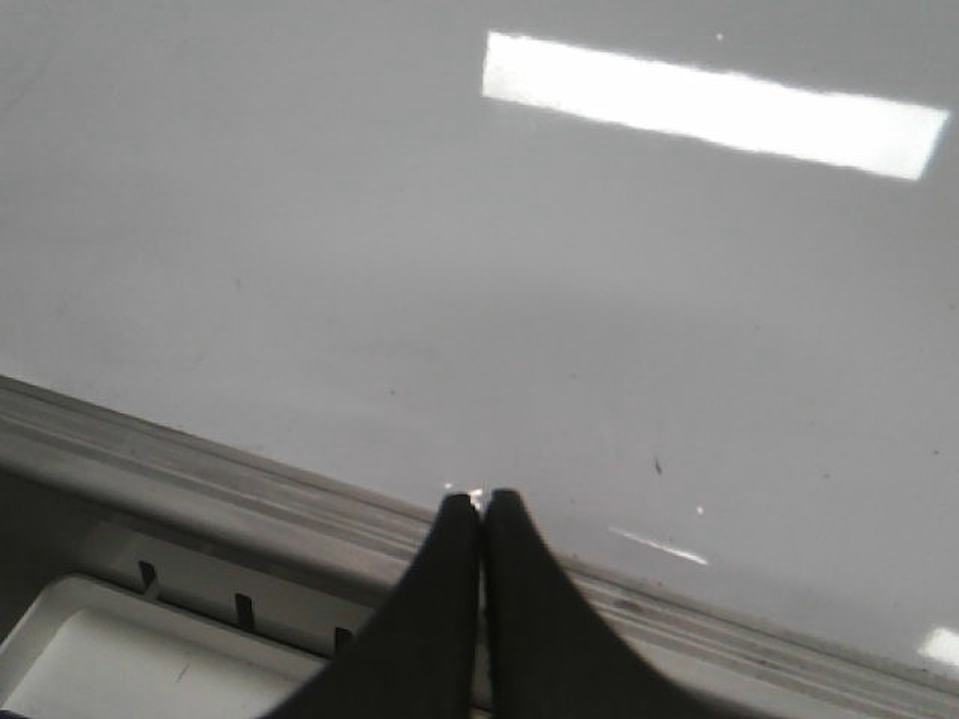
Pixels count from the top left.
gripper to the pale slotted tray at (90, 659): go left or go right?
My answer: left.

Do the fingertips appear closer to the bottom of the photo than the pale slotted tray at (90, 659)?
No.

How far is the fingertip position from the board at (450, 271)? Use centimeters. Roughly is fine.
About 8 cm straight-line.

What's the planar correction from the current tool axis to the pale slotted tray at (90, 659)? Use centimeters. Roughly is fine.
Go 16 cm left and 15 cm down.

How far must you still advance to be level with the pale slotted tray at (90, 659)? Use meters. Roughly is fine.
Close to 0.13 m.

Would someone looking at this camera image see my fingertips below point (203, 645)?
No.

